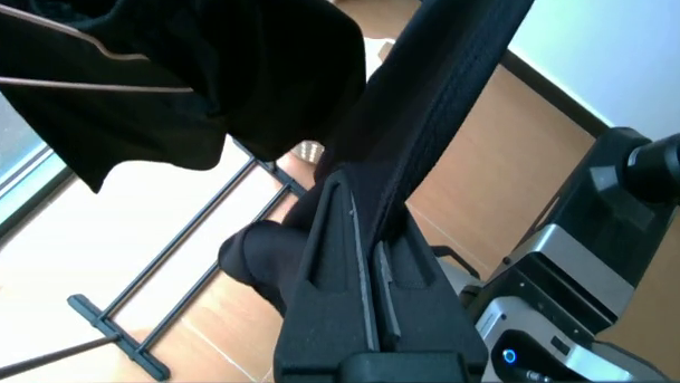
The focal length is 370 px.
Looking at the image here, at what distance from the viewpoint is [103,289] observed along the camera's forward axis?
117.0 centimetres

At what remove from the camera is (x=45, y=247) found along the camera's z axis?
117.4 centimetres

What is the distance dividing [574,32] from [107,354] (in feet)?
6.32

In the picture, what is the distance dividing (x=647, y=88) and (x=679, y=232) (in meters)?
0.67

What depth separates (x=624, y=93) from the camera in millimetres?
1327

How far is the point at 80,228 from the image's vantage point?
120.7 cm

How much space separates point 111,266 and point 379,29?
60.00 inches

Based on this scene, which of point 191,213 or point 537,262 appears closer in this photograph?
point 537,262

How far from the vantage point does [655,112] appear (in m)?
1.30

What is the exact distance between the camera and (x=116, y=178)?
1266 mm

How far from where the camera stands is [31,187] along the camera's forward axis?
45.49 inches

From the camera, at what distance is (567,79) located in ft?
4.71

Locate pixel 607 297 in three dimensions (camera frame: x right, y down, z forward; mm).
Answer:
(363, 144, 492)

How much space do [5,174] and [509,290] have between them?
1.42 meters

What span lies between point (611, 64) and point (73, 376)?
6.810 feet

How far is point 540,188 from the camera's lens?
1478 millimetres

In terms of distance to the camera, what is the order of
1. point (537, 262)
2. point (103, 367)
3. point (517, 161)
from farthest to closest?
point (517, 161) > point (103, 367) > point (537, 262)

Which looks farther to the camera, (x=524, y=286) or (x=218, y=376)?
(x=218, y=376)

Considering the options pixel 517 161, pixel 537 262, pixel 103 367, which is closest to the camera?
pixel 537 262

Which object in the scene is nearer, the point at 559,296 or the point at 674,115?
the point at 559,296

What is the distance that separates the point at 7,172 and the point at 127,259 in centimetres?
44.6

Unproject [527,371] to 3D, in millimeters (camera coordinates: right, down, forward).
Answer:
(252, 242, 484)

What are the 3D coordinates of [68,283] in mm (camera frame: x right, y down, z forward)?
(-901, 304, 1157)
